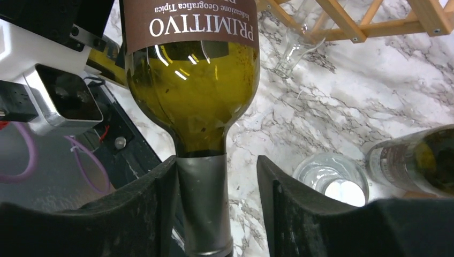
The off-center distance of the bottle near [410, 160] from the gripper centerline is 193 mm to the right.
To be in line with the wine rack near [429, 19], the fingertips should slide 226 mm to the right.
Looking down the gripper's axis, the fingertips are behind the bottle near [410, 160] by 46 mm.
